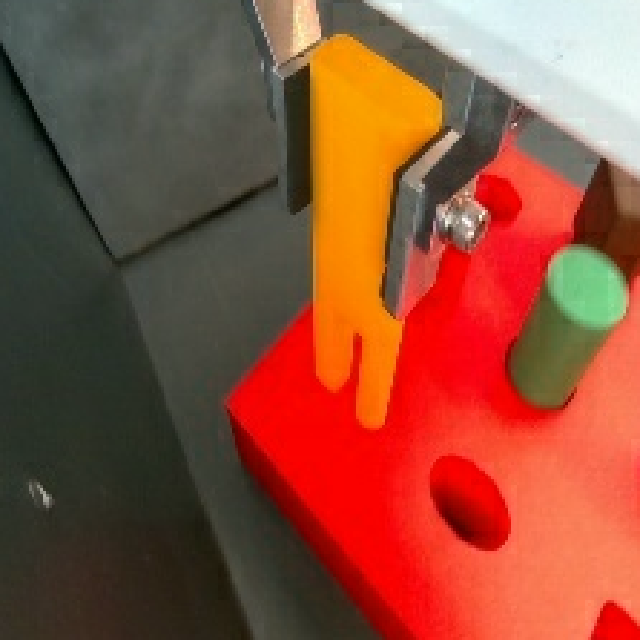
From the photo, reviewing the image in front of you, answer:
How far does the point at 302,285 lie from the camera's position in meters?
0.322

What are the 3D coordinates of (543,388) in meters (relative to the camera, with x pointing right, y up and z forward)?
(0.108, -0.025, 0.214)

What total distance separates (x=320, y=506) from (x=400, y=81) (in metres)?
0.136

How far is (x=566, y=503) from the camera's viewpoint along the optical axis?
0.199 metres

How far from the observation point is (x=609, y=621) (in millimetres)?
189

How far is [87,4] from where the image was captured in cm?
30.1

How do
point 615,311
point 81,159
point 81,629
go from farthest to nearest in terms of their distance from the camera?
point 81,159 → point 615,311 → point 81,629

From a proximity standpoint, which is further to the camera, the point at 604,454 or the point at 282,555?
the point at 282,555

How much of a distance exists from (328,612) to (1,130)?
261mm

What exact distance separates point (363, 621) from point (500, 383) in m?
0.114

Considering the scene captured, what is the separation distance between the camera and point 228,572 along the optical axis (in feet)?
0.764

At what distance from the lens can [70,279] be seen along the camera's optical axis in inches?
9.48

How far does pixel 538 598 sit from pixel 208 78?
0.321 meters

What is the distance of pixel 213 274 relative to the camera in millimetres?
327

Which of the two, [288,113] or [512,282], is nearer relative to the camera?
[288,113]

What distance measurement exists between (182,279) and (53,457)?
17.9 centimetres

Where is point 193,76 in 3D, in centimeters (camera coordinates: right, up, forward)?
(-9.3, 13.5, 33.3)

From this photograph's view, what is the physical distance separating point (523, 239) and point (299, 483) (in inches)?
6.95

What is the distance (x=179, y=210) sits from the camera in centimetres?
34.0

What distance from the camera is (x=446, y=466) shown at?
0.215 meters

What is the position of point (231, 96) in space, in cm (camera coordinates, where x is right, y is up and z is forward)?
(-6.8, 12.9, 34.5)

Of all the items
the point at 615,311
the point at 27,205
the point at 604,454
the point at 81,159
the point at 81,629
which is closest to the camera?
the point at 81,629

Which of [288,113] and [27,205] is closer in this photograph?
[288,113]
